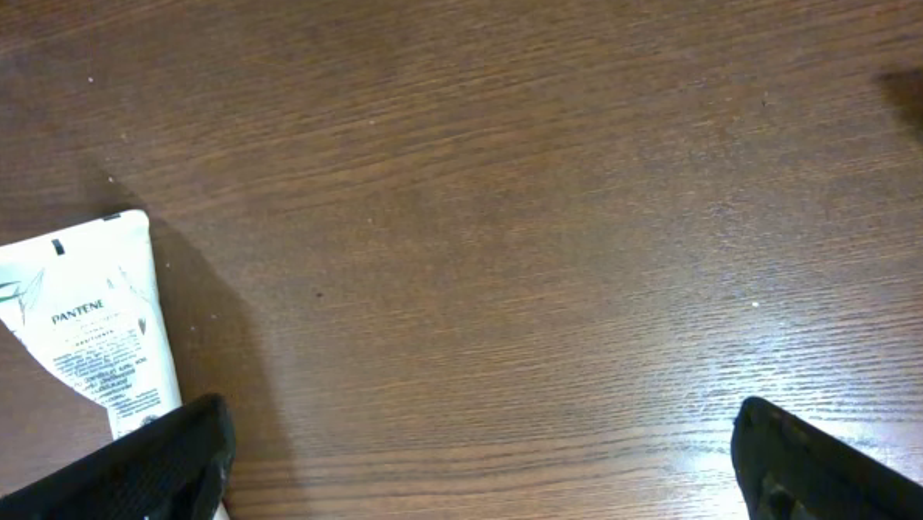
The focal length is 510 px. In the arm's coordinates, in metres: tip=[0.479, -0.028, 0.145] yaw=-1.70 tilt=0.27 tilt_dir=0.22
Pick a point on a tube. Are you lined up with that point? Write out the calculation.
Tube: at (72, 278)
Spot straight below the gripper: (511, 258)
Offset right in the image ≈ -0.209 m
Offset up in the image ≈ -0.009 m
Image right, in the arm's axes = (cos(yaw), sin(yaw)) = (cos(-1.70), sin(-1.70)) = (-0.129, -0.992)
Image up, in the arm's axes = (-sin(yaw), cos(yaw)) = (0.992, -0.129)
Move = offset right × image right + offset up × image up = -0.209 × (-0.129, -0.992) + (-0.009) × (0.992, -0.129) = (0.018, 0.208) m
Target = tip + move = (0.479, -0.028) + (0.018, 0.208) = (0.497, 0.180) m
Distance to move = √(0.018² + 0.208²) = 0.209 m
Lined up (within 0.02 m)? 0.209 ≥ 0.02, so no
